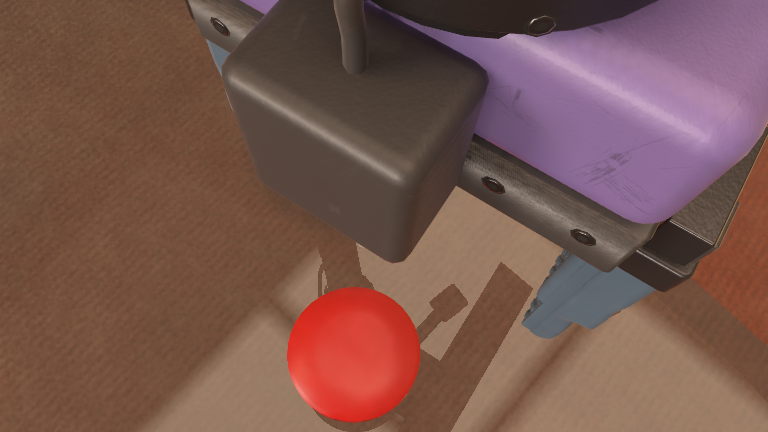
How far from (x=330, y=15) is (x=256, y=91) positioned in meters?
0.015

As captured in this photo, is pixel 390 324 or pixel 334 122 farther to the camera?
pixel 390 324

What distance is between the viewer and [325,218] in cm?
10.9

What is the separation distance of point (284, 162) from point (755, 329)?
114.2cm

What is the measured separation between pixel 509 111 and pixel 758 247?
1179 mm

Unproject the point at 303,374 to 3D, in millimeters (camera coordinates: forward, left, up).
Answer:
(261, 33, -65)

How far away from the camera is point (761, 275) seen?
3.515ft

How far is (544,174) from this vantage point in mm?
102

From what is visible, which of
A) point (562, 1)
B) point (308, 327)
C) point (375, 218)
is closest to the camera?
point (562, 1)

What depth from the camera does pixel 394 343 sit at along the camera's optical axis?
0.265 meters

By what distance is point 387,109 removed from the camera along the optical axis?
0.268 ft

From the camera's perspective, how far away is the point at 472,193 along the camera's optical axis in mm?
120

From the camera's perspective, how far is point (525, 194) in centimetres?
10.9

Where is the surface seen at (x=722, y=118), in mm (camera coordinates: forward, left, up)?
(73, -39, 11)

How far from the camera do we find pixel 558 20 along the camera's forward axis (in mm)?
72

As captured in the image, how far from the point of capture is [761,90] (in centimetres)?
7.4

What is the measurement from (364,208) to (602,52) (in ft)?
0.126

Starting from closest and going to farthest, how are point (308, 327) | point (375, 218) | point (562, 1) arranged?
1. point (562, 1)
2. point (375, 218)
3. point (308, 327)

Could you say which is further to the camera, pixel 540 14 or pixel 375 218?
pixel 375 218

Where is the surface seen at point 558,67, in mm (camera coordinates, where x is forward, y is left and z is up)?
(78, -21, 18)

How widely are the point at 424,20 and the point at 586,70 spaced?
0.068ft
